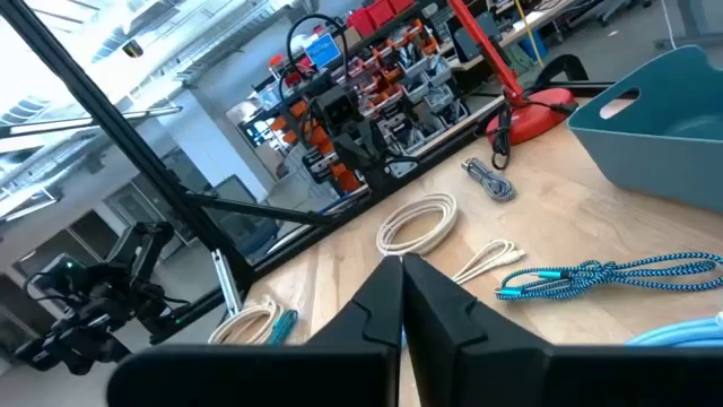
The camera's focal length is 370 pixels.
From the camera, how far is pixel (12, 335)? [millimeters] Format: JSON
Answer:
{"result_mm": 4150}
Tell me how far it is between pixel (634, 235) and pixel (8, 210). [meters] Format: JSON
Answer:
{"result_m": 5.857}
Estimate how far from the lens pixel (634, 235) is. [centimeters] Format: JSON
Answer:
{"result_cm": 30.5}
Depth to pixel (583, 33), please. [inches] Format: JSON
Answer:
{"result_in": 168.1}
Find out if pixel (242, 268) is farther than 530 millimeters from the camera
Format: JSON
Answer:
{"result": true}
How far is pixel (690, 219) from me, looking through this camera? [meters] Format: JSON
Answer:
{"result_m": 0.286}
